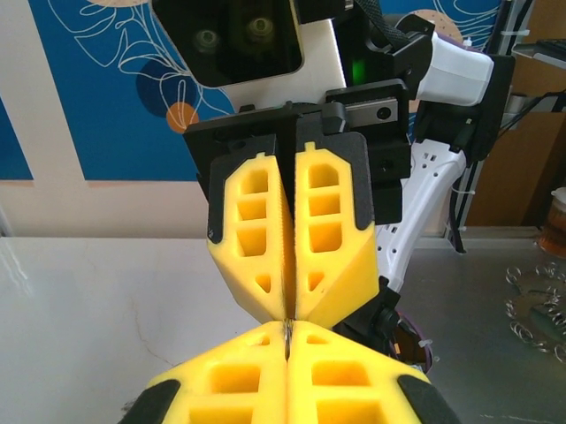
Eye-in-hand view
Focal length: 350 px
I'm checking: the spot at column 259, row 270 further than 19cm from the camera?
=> Nope.
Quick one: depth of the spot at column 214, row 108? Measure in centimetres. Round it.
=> 65cm.
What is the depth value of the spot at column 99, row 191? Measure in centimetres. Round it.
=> 74cm.
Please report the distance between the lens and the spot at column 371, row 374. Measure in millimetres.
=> 65mm.
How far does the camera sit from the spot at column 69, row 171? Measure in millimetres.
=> 722mm.
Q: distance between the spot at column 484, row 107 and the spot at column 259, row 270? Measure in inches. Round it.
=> 16in.
